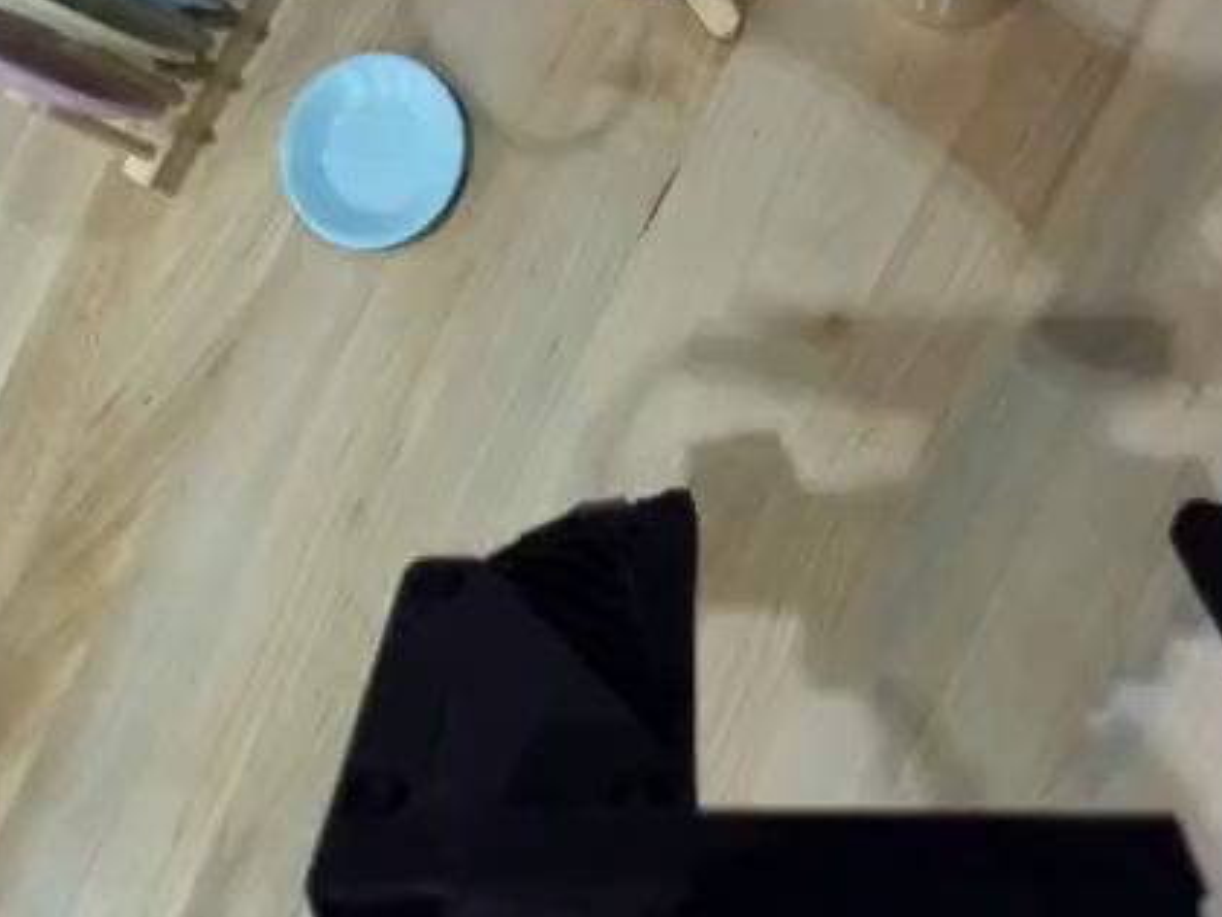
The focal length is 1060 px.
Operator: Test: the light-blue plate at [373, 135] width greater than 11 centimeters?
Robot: No
